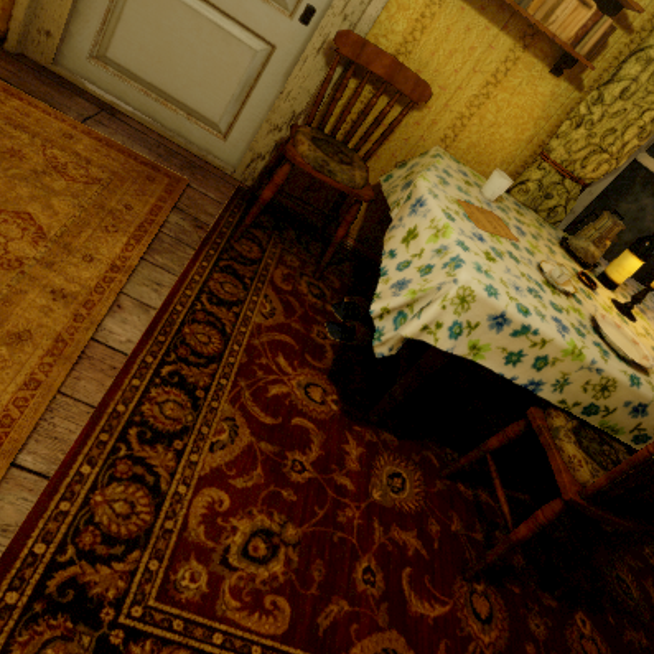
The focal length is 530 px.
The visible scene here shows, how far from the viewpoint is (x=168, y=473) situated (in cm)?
173

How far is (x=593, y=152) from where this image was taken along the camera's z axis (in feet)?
8.47

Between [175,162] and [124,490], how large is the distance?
1.86m

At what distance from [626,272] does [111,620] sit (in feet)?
8.04

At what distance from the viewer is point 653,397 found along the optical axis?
194 centimetres

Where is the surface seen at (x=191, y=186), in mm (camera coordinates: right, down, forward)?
(-710, -763, 2800)

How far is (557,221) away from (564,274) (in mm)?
925

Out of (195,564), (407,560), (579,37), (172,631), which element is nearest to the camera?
(172,631)

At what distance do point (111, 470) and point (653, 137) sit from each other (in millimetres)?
2977

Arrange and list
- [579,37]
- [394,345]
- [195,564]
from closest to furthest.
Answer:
[195,564]
[394,345]
[579,37]

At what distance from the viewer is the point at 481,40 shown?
2438 mm

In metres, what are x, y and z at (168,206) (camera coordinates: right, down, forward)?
(-0.75, -0.60, 2.56)

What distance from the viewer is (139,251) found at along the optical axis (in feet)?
7.42

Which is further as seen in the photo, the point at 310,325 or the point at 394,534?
the point at 310,325

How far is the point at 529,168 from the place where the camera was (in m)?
2.73

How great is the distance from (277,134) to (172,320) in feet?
4.39

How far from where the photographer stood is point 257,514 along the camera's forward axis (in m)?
1.80

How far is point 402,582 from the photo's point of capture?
6.28ft

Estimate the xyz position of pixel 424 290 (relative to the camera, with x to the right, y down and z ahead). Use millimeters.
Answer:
(336, -134, 1778)

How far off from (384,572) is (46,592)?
1002 mm

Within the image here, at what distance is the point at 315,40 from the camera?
2.54 metres

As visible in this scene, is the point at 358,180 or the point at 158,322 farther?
the point at 358,180

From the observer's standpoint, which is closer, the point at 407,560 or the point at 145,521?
the point at 145,521
